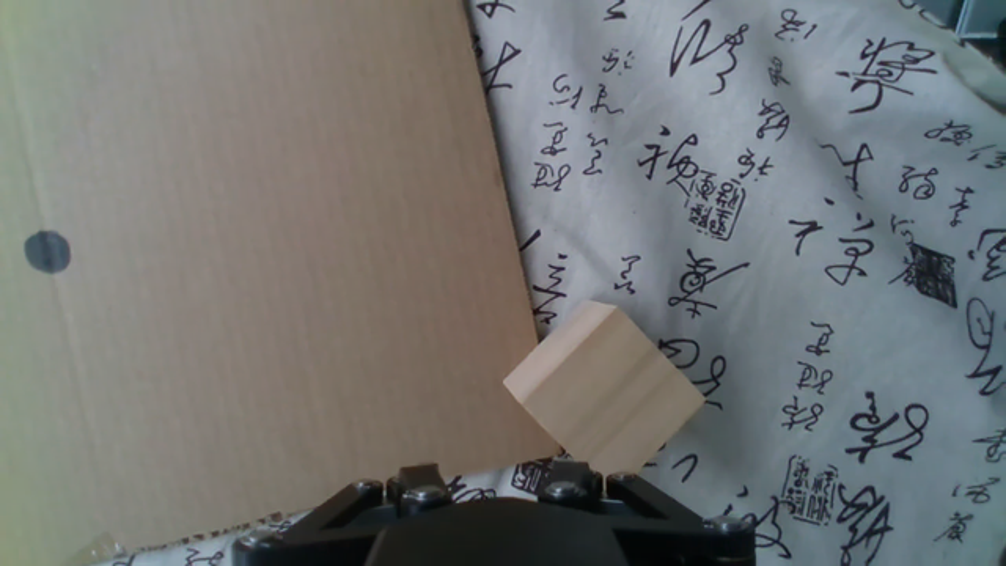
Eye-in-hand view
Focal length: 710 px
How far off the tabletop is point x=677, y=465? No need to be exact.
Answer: about 0.00 meters
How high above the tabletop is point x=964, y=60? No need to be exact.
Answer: about 0.02 meters
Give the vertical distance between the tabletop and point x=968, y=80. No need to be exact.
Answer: about 0.02 meters
